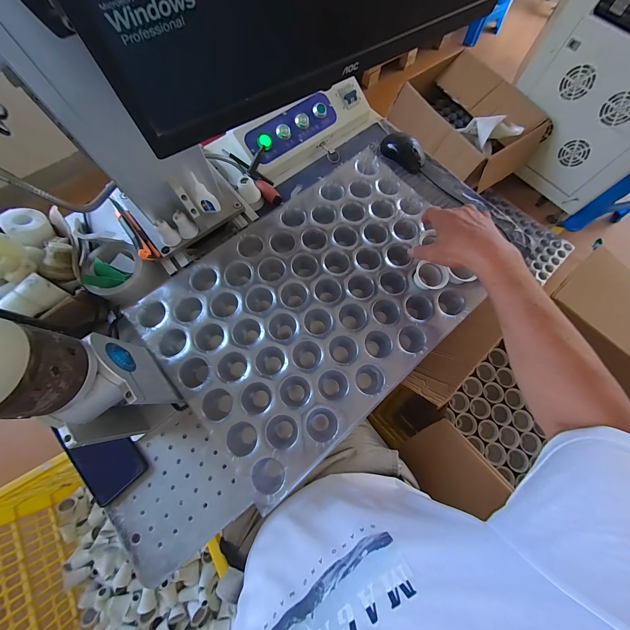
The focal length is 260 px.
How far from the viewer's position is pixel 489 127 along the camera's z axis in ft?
3.974

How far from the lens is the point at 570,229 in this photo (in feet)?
4.881

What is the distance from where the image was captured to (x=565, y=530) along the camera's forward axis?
0.656 feet

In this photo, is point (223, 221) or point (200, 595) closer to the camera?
point (223, 221)

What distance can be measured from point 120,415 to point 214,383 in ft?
0.454

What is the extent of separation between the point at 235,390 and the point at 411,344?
296 mm

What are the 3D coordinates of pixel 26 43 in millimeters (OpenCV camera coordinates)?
(-255, -240, 234)

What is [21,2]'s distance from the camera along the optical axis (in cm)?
21.9

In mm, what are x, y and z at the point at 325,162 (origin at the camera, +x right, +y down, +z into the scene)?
(24, -345, 597)

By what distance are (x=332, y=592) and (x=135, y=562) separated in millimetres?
310

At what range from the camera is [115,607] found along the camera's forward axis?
0.880 metres

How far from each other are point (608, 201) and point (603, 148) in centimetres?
29.3

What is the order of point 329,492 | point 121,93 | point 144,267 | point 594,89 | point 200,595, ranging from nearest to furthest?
1. point 121,93
2. point 329,492
3. point 144,267
4. point 200,595
5. point 594,89

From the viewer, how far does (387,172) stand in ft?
1.748

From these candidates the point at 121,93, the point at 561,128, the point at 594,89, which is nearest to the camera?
the point at 121,93

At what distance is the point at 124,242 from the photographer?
1.493 feet

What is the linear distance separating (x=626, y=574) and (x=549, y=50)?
1.882 meters

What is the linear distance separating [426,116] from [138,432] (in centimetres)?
161.3

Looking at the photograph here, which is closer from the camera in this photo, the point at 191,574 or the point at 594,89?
the point at 191,574

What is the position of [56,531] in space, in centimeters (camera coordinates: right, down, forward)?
(-93.6, 78.3, 95.8)

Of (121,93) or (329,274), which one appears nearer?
(121,93)

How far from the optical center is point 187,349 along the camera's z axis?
404mm

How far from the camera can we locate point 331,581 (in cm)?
25.0
